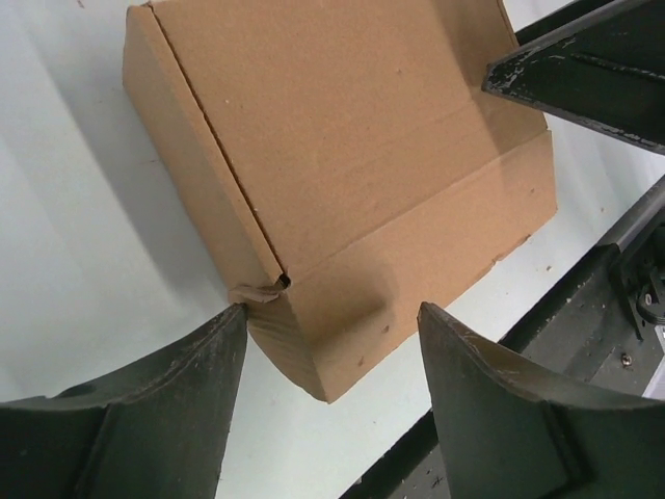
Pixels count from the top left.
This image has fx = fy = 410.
Prompt: depth check: the surface at [168, 199] vs the surface at [53, 325], which is farther
Response: the surface at [168, 199]

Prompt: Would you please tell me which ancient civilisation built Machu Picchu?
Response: Machu Picchu was built by the Inca civilisation.

Prompt: Work out how far the surface at [340, 267] is from the camera's viewpoint. I need it in centimeters.
Response: 14.2 centimeters

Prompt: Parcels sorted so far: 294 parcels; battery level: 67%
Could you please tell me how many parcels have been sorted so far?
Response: 294 parcels

Prompt: Does the camera see the surface at [212, 474] from a shorter distance than the surface at [364, 389]?
Response: yes

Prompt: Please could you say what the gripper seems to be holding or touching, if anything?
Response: The gripper's fingers are around the near corner of a cardboard box, and at least one appears to be touching it.

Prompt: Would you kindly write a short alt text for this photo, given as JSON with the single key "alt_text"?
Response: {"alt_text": "A brown cardboard box on a pale surface, seen from above with dark gripper fingers at its near corner."}

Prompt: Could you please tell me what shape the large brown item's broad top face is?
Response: Its broad top face is roughly rectangular.

Prompt: i need the depth for the box at [343, 156]
I need it in centimeters.
Response: 14.6 centimeters

